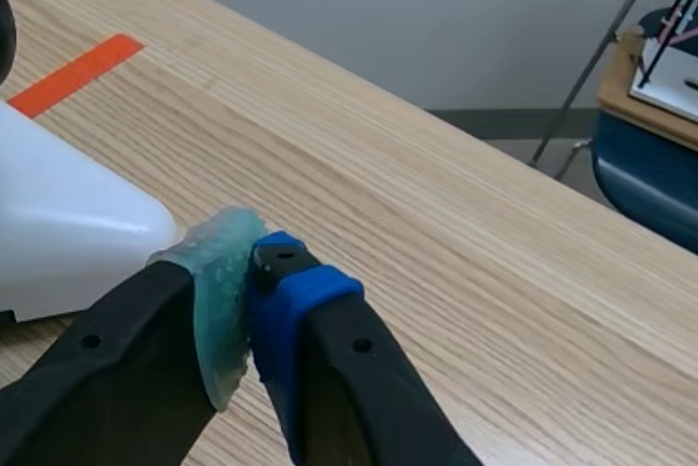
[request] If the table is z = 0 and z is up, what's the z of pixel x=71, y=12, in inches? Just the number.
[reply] 0.0
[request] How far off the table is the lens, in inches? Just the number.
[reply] 10.4
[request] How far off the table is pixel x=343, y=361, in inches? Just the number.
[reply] 7.4
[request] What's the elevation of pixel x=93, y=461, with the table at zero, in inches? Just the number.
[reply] 7.1
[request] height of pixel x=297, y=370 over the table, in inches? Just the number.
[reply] 6.7
